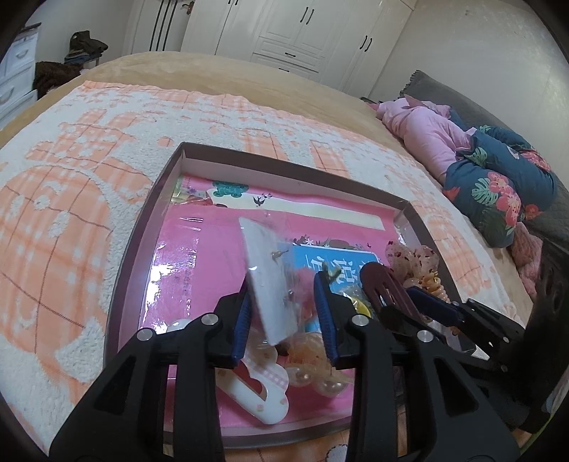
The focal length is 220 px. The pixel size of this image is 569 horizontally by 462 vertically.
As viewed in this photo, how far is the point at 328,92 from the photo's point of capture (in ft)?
3.642

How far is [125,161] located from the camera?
189mm

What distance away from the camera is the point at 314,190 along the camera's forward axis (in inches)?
9.81

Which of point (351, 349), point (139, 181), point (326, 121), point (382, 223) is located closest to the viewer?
point (351, 349)

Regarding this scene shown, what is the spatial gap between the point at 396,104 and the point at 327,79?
1617 millimetres

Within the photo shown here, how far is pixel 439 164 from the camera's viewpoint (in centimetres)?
63.2

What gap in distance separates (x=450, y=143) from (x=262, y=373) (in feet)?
3.122

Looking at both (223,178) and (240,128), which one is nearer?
(223,178)

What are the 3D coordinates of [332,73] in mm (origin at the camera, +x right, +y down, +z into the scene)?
(578, -1837, 2125)

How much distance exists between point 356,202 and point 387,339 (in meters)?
0.225

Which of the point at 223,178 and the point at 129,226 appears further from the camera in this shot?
the point at 223,178

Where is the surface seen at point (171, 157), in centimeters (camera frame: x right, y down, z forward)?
(-9.7, -5.9, 16.3)

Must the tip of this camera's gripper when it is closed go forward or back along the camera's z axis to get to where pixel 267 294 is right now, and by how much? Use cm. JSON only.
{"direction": "back", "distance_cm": 3.1}

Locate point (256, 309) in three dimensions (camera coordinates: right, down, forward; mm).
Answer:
(-12, 37, 93)

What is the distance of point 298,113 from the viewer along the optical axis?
19.94 inches

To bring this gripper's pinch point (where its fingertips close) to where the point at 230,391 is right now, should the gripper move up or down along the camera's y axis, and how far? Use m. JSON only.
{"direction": "down", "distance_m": 0.047}

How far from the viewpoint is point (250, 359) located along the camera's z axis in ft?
0.318

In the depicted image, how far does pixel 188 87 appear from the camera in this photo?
16.30 inches

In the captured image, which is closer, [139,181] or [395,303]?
[395,303]

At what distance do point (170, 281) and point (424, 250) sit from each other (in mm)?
256

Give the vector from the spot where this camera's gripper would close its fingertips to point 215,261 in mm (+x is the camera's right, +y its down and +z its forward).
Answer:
(-52, -9, 29)

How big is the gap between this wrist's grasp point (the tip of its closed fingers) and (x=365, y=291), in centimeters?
8.7

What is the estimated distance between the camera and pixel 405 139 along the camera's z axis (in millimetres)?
797

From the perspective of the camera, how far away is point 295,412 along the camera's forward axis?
101 millimetres

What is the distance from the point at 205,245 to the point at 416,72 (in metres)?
2.447

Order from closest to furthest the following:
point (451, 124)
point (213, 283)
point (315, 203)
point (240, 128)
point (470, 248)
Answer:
1. point (213, 283)
2. point (315, 203)
3. point (240, 128)
4. point (470, 248)
5. point (451, 124)

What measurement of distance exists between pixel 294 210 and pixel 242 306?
0.511ft
